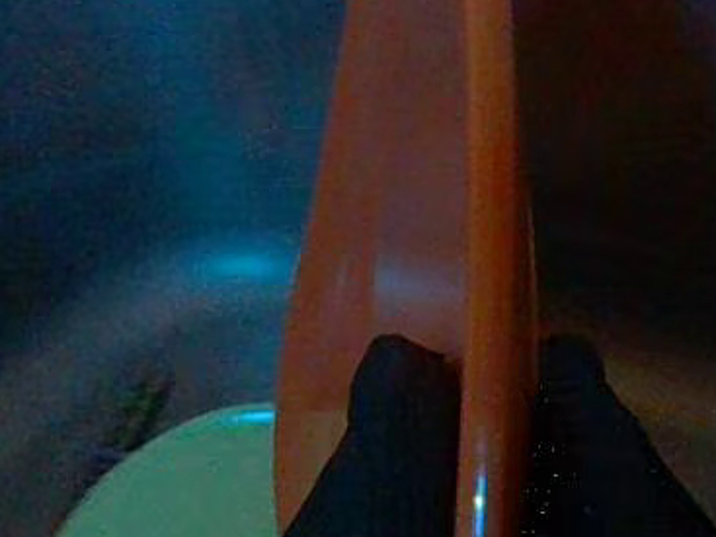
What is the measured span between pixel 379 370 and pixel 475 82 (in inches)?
1.20

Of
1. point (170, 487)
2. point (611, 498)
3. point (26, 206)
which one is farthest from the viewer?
point (26, 206)

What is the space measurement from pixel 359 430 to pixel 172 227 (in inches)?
11.82

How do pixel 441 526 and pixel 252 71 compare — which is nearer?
pixel 441 526

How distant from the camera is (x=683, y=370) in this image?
302 millimetres

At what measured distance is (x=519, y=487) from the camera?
0.07m

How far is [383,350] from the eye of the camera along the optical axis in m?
0.08

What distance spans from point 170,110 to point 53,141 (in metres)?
0.05

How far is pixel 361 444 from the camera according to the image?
0.231ft

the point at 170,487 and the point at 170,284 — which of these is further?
the point at 170,284

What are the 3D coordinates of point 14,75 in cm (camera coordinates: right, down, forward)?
(-13.1, -7.4, 31.3)

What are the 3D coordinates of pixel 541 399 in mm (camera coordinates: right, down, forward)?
(18, 13, 76)

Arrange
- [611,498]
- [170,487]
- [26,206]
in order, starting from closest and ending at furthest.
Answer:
[611,498] < [170,487] < [26,206]

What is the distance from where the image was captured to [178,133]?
0.34 meters

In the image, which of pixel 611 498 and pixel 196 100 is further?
pixel 196 100

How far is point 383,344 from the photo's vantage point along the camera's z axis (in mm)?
86

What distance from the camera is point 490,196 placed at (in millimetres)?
69

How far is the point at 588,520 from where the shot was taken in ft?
0.20

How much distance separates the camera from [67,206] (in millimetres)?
340

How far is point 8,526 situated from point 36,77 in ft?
0.57

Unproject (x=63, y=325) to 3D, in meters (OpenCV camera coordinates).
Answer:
(-0.127, 0.025, 0.348)

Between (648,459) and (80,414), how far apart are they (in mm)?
311

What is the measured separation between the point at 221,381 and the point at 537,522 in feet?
0.95
